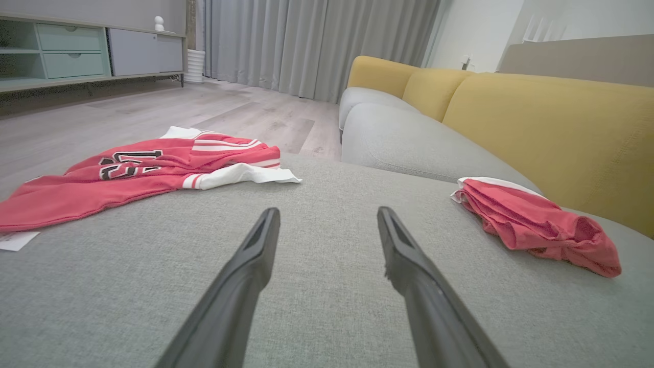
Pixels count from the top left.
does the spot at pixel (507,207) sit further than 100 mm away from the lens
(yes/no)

yes

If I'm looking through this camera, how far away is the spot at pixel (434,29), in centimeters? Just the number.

312.8

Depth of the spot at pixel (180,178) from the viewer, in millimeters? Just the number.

294

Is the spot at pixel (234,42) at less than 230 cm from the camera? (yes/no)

no

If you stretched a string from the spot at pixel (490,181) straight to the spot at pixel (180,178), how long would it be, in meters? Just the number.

0.435

